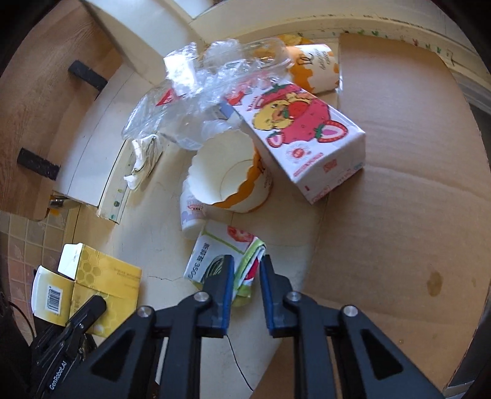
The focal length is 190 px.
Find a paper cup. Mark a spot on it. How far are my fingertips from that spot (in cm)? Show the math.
Where the fingertips would meet: at (247, 262), depth ≈ 12.9 cm
Paper cup: at (226, 157), depth ≈ 12.9 cm
Forward = object depth − fingertip depth = 12.9 − 12.9 = 0.0 cm
Right of the fingertips ≈ -1.5 cm
Down from the fingertips ≈ -7.4 cm
Straight-line distance = √(forward² + right² + down²) = √(0.0² + (-1.5)² + (-7.4)²) = 7.6 cm
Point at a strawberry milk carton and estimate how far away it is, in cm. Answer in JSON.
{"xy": [316, 144], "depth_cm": 9.4}
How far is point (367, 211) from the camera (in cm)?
10.4
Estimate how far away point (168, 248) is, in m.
0.190
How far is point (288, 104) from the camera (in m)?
0.114
